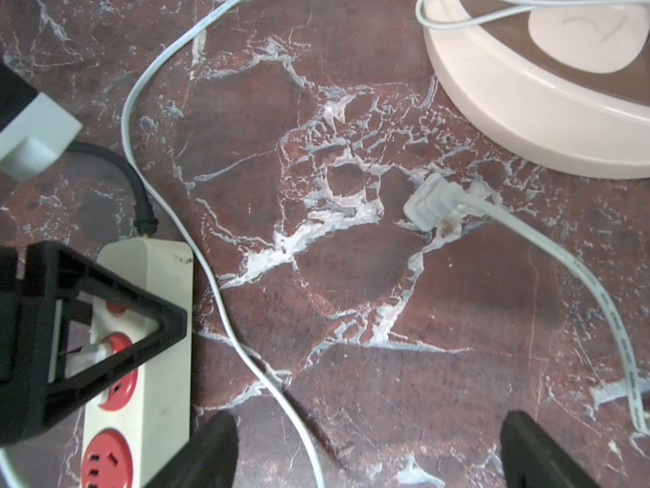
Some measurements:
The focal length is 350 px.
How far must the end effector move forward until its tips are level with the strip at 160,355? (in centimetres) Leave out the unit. 7.5
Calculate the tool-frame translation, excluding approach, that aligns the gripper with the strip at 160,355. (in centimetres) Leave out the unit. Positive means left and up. +11.2, -4.9
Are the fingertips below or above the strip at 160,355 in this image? below
